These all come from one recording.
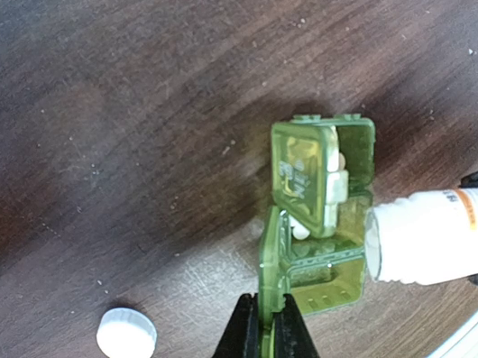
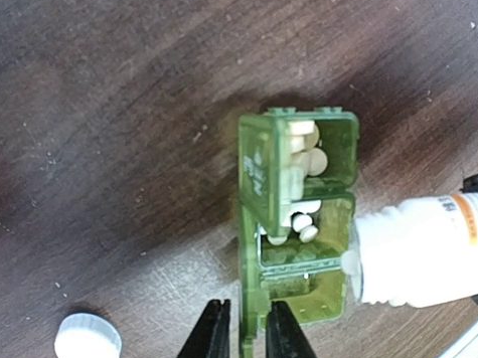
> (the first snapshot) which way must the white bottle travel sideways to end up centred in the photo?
left
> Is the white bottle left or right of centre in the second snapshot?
right
